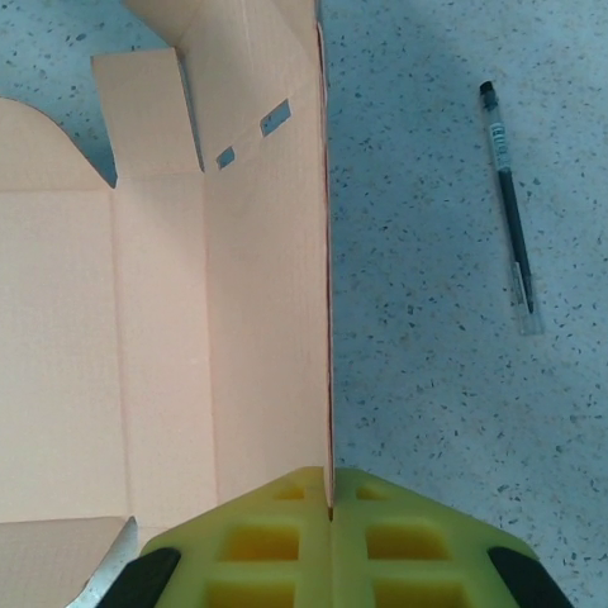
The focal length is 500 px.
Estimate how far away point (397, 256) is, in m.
0.257
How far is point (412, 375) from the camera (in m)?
0.246
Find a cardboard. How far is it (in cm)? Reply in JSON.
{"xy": [124, 341], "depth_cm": 20.7}
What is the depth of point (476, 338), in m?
0.254
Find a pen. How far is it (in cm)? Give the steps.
Position in the image: (495, 127)
Edge pixels: (487, 81), (530, 313)
Size in pixels = sqrt((530 - 487)**2 + (313 - 81)**2) = 236 px
Physical size ~ 13.2 cm
Distance = focal length * physical size / size in pixels = 500 * 13.2 / 236 = 28.0 cm
